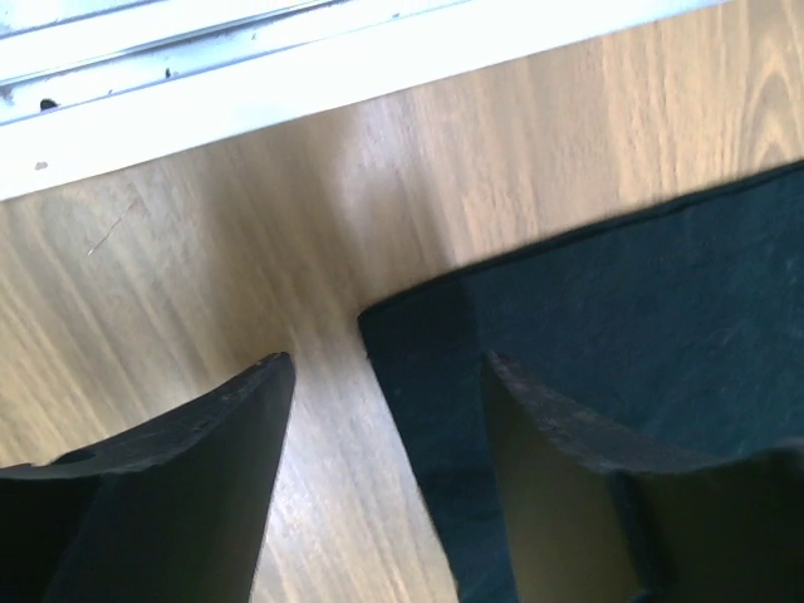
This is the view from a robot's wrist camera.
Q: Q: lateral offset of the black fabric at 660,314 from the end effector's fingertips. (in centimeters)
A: right by 9.7cm
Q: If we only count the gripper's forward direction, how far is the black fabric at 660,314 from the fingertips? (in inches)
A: 1.0in
